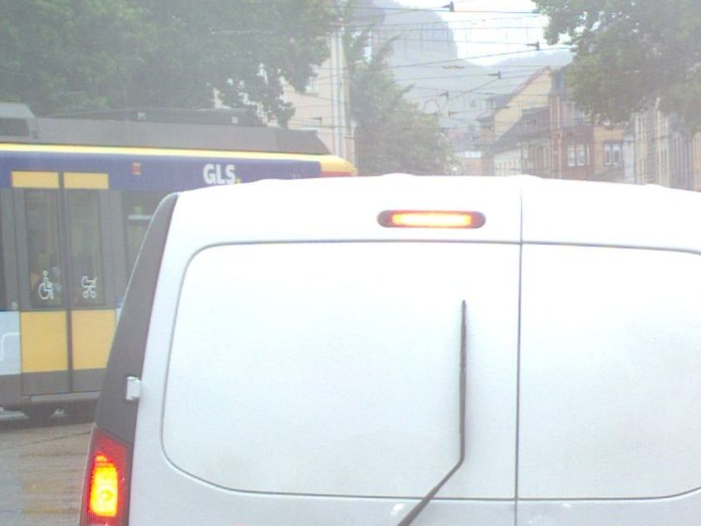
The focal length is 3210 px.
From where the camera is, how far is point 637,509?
682 cm

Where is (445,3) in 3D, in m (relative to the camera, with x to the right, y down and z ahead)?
(0.20, -0.55, 6.84)

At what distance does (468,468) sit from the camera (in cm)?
684

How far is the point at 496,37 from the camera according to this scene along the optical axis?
683 cm

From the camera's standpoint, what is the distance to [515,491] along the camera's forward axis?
268 inches

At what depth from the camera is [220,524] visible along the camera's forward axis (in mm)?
6933

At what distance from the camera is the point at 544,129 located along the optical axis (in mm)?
6899

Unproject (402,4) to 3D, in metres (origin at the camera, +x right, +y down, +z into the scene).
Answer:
(0.11, -0.55, 6.93)

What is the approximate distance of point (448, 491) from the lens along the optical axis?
6847 mm

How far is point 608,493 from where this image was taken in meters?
6.82

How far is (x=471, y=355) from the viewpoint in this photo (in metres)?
6.85
